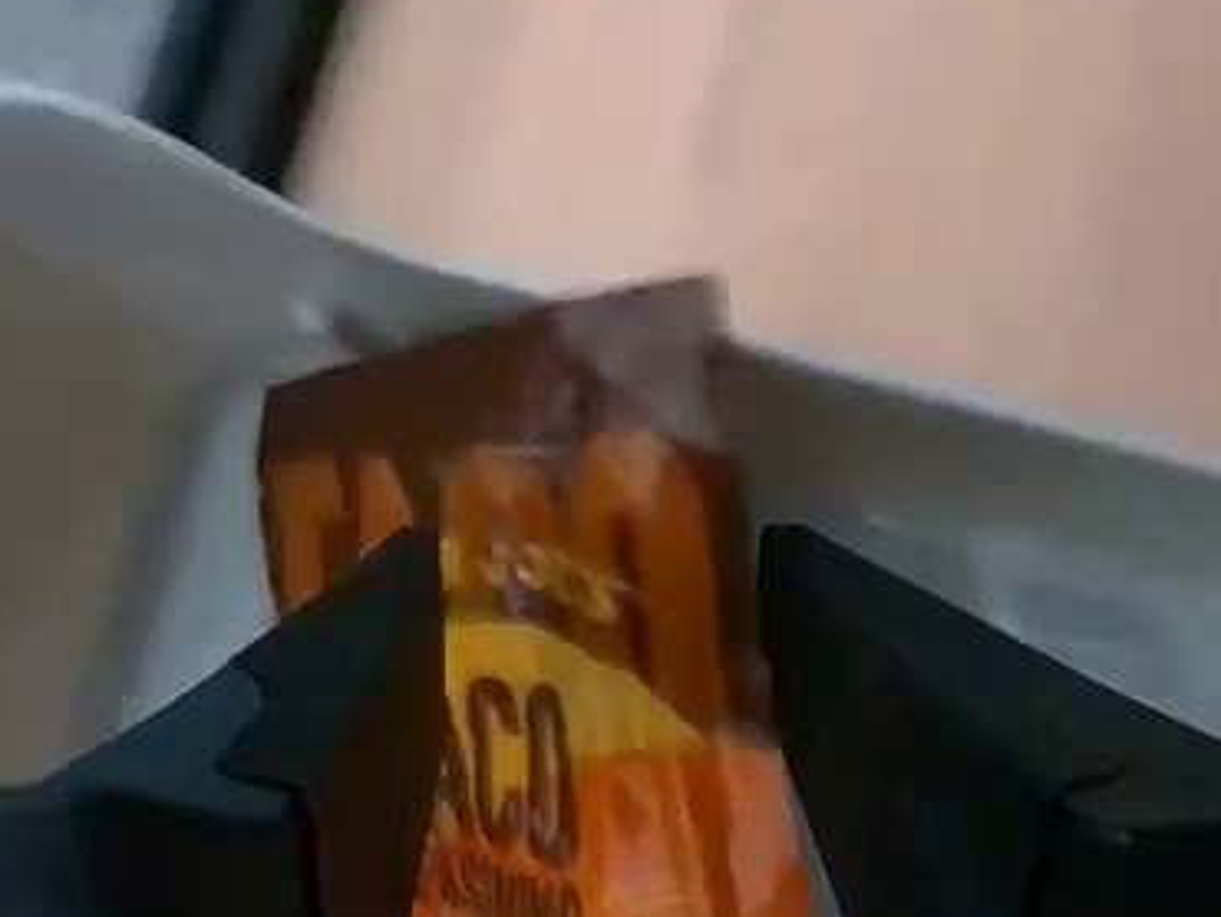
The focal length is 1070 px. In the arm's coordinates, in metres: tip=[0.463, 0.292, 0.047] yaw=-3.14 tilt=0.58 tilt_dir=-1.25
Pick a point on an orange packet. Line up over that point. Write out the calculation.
Orange packet: at (575, 691)
Going straight down, the gripper lands at: (599, 589)
Error right in the picture: about -0.002 m
Error up in the picture: about -0.010 m
Picture right, in the arm's axes = (cos(yaw), sin(yaw)) = (cos(-3.14), sin(-3.14)) = (-1.000, -0.002)
Picture up, in the arm's axes = (-sin(yaw), cos(yaw)) = (0.002, -1.000)
Move = error right * picture right + error up * picture up = -0.002 * (-1.000, -0.002) + (-0.010) * (0.002, -1.000) = (0.002, 0.010) m
New position = tip + move = (0.463, 0.292) + (0.002, 0.010) = (0.465, 0.302) m
Length of the move = sqrt(0.002^2 + 0.010^2) = 0.010 m
Lined up already (within 0.02 m)? 0.010 < 0.02, so yes
